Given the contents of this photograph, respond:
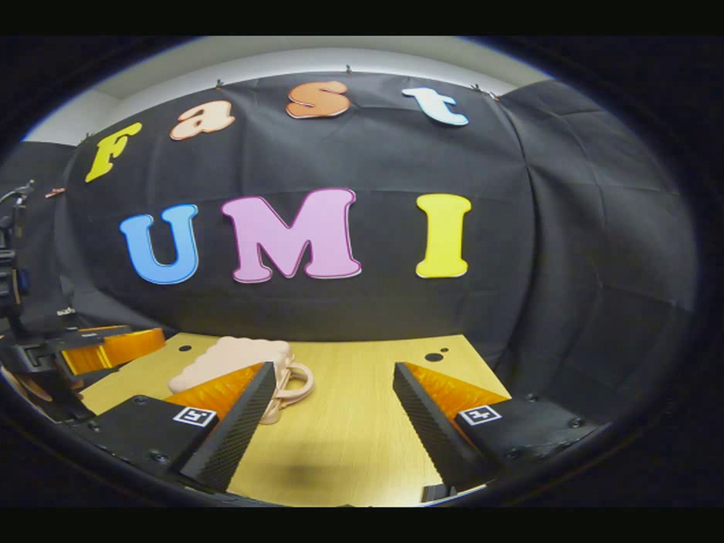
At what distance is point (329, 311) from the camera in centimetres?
71.1

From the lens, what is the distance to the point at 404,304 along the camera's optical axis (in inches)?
28.36

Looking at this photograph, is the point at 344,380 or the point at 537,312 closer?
the point at 344,380

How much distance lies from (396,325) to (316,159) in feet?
1.950

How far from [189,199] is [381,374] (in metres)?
0.793

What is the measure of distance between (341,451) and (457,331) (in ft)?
1.891

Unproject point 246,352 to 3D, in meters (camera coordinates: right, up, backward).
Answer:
(-0.266, -0.216, -0.501)

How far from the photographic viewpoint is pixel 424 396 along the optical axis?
0.106 metres

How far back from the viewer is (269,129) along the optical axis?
55.0 centimetres

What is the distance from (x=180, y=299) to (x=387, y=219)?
0.716 m

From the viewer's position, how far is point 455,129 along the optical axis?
0.594 meters

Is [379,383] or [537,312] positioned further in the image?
[537,312]

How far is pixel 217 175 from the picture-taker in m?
0.564

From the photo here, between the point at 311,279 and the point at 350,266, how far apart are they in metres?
0.115

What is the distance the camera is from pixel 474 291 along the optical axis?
727 mm

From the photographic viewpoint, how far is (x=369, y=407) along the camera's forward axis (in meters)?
0.488

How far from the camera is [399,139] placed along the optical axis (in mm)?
591

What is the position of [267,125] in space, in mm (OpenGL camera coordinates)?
(-249, 478, -547)

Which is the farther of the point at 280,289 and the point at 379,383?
the point at 280,289

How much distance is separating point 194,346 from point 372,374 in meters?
0.617

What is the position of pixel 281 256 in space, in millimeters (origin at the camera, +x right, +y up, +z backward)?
(-217, 46, -641)
